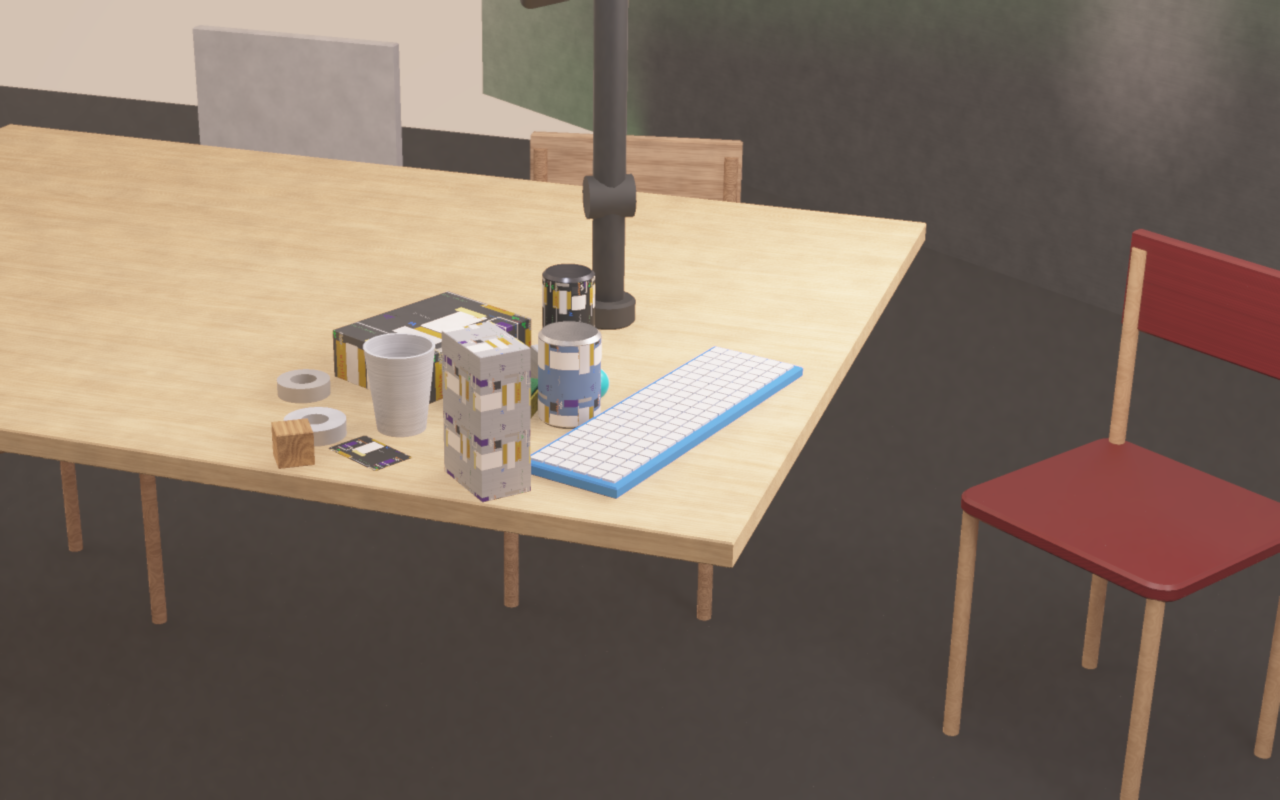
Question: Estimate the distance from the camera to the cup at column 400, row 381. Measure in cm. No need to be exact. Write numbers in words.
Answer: two hundred twenty-two centimetres

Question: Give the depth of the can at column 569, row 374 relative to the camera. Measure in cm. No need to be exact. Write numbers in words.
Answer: two hundred twenty-six centimetres

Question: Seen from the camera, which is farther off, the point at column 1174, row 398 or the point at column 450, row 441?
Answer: the point at column 1174, row 398

